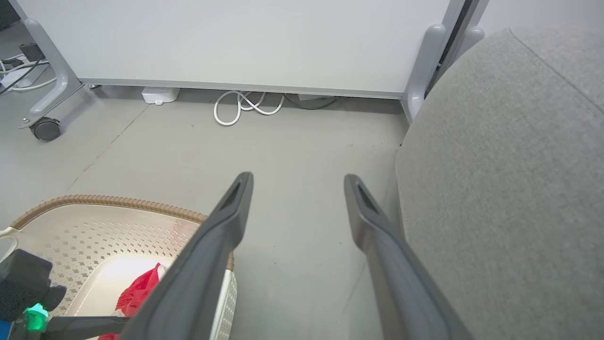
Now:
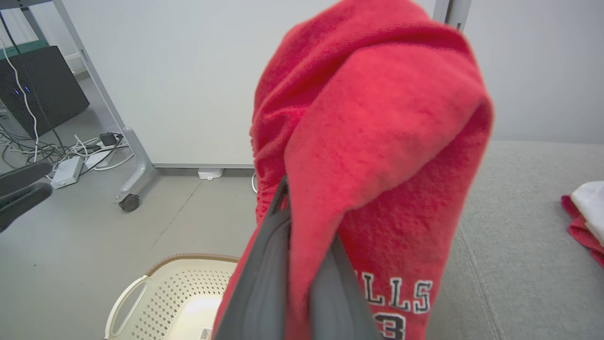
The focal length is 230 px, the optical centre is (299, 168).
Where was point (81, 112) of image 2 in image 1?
[10, 26]
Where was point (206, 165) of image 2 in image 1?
[153, 82]
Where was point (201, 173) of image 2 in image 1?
[146, 94]
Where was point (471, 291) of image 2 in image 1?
out of view
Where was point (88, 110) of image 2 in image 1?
[21, 24]
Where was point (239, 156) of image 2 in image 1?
[195, 69]
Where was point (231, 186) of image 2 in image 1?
[187, 114]
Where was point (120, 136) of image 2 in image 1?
[49, 49]
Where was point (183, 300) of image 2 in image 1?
[97, 261]
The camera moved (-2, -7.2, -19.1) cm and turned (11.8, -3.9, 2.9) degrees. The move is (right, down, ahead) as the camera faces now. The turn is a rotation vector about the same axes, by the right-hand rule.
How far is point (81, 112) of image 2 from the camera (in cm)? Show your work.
In image 1: (10, 26)
Lens distortion: too large to triangulate
Depth ~ 174.5 cm
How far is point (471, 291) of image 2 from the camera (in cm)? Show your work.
In image 1: out of view, so can't triangulate
Depth ~ 22.6 cm
